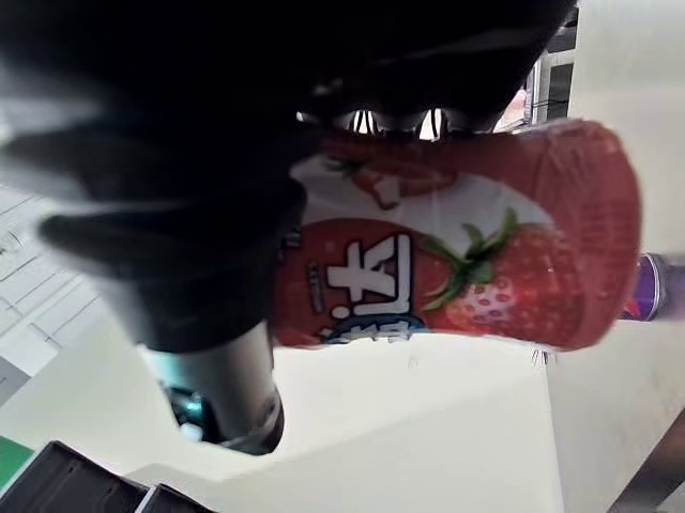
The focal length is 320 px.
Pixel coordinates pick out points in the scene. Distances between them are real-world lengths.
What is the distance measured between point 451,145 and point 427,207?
0.61 inches

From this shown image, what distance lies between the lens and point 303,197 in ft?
0.217

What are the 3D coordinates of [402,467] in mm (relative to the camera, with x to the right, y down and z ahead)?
(142, 406, 664)

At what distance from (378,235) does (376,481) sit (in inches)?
28.97

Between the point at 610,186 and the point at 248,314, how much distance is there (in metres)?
0.085

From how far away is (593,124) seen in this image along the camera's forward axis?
73 millimetres

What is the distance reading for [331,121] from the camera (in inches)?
3.01

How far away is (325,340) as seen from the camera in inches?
3.43

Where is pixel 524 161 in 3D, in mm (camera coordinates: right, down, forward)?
(44, -25, 74)

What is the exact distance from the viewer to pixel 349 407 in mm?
767

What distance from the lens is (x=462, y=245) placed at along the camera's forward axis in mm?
78

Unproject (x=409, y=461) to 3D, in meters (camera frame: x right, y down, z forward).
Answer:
(0.156, 0.395, 0.668)

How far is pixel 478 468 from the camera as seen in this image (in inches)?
24.83

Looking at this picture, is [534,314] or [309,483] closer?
[534,314]

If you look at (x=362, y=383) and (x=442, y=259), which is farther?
(x=362, y=383)

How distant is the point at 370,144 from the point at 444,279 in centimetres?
3.7

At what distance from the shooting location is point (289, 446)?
29.60 inches

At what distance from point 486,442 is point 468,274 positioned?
2.378ft

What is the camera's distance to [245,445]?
0.086 metres
